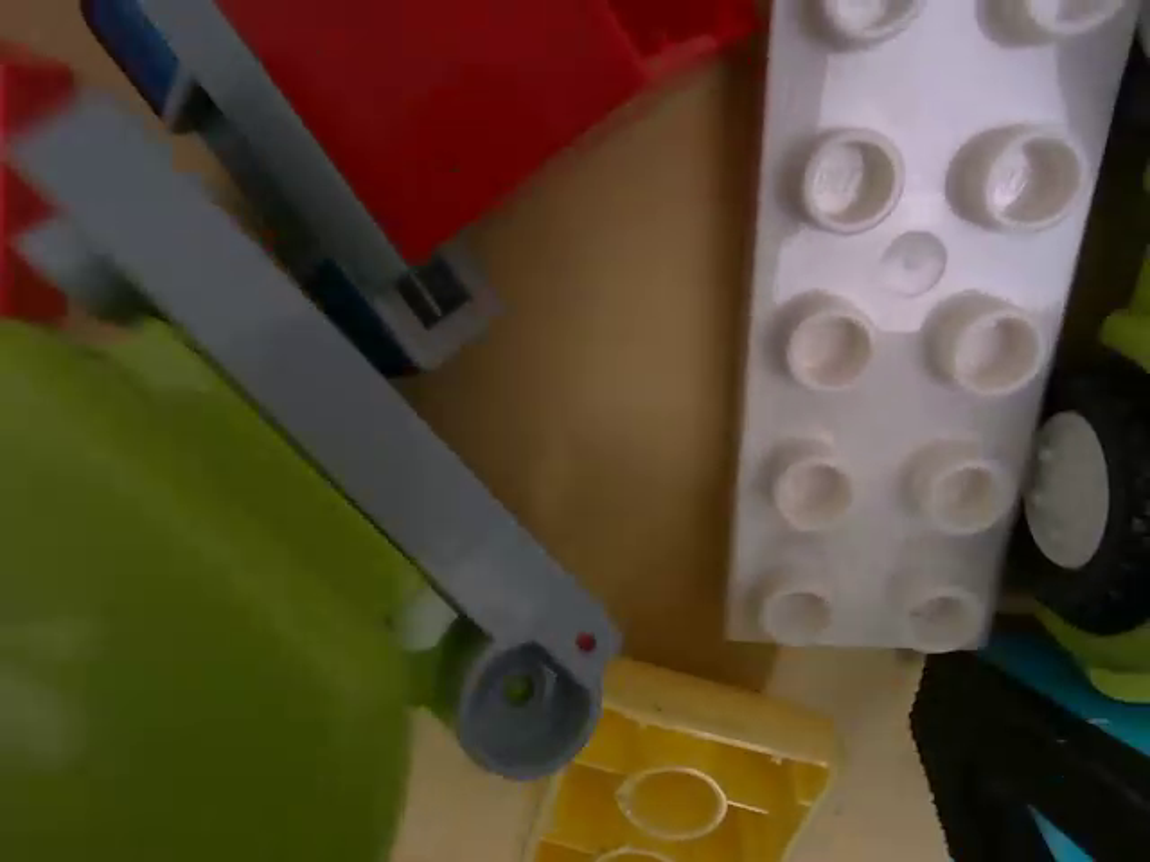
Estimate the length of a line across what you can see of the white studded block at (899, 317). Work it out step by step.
True size ≈ 3.3 cm
Opposite edges: (751, 306), (1061, 330)
Size in the image = √((1061 − 751)² + (330 − 306)²) = 311 px
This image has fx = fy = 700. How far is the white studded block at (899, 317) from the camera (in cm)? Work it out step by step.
Depth = focal length × true size / size in the image = 700 × 3.3 / 311 = 7.4 cm
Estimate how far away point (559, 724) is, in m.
0.068
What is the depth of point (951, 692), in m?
0.089
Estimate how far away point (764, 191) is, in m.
0.071
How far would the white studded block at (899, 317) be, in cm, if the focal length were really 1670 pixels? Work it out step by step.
Depth = focal length × true size / size in the image = 1670 × 3.3 / 311 = 17.7 cm
